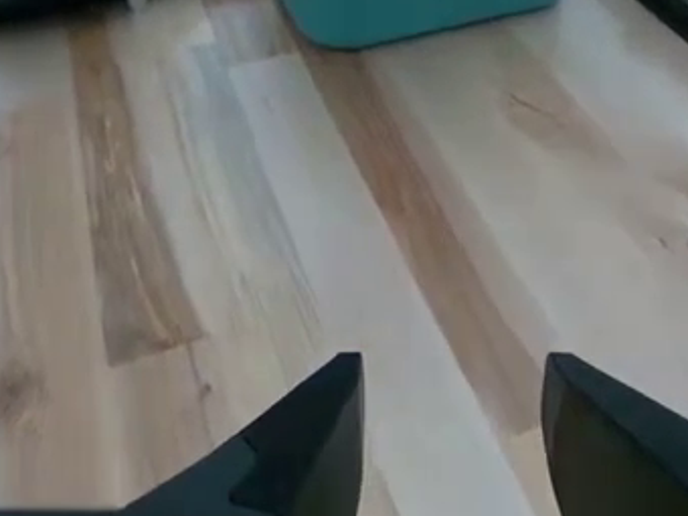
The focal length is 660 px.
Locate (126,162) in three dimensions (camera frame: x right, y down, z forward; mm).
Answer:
(-110, -48, 346)

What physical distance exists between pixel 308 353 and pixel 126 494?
3.26 inches

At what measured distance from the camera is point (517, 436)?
237 mm

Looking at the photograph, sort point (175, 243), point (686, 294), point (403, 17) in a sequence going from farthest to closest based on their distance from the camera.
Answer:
point (403, 17)
point (175, 243)
point (686, 294)

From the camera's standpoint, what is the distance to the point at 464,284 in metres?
0.28

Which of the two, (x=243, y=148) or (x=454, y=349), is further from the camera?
(x=243, y=148)

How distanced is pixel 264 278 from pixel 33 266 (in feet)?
0.34

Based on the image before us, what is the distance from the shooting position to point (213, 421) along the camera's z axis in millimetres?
250

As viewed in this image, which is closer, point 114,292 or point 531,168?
point 114,292

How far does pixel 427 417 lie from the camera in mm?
244

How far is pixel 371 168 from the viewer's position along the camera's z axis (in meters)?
0.33

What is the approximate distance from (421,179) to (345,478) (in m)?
0.25

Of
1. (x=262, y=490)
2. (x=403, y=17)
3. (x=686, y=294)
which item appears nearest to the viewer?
(x=262, y=490)

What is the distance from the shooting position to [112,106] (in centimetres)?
37.6

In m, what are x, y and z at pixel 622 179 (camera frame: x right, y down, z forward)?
(0.139, -0.039, 0.319)

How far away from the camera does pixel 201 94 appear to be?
379mm

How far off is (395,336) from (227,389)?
0.07 meters

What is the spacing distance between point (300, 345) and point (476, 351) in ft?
0.23

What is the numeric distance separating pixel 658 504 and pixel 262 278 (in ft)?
0.78

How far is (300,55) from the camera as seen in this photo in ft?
1.30

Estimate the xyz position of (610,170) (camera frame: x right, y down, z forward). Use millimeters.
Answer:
(134, -44, 322)

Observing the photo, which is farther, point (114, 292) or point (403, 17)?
point (403, 17)

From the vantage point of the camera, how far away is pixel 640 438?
2.81 inches
